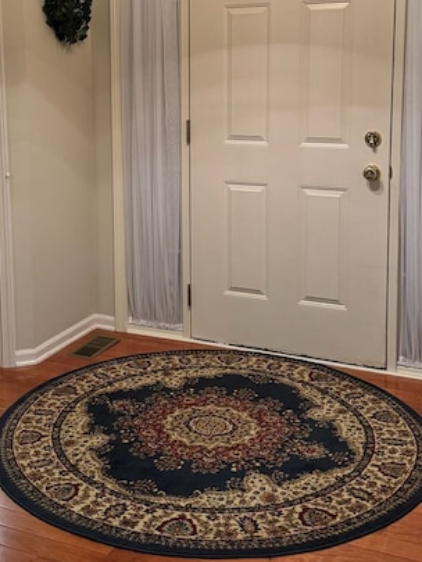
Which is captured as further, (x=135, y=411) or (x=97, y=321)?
(x=97, y=321)

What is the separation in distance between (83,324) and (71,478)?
144 cm

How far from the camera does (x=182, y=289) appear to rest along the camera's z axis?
161 inches

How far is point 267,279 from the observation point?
3.90m

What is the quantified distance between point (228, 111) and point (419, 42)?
0.92m

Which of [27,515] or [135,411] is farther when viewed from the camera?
[135,411]

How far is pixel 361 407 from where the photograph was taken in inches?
134

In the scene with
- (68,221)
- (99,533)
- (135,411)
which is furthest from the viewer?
(68,221)

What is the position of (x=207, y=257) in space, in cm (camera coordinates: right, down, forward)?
(-2, -12, 399)

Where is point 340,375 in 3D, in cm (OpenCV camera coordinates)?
(57, 41, 371)

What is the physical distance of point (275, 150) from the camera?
3720 mm

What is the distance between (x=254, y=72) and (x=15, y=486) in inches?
81.6

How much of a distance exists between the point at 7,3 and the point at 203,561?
2.38 meters

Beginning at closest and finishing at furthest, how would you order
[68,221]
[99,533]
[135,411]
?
1. [99,533]
2. [135,411]
3. [68,221]

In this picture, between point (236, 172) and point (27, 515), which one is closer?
point (27, 515)

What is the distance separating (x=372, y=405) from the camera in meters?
3.42

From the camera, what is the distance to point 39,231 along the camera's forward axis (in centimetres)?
371

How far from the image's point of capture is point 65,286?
398 cm

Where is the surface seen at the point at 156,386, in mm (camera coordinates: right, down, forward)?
(-242, 449, 3546)

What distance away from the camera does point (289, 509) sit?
2.66 metres

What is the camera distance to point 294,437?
10.2 ft

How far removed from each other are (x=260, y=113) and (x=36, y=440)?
176 centimetres

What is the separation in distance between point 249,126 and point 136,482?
1741mm
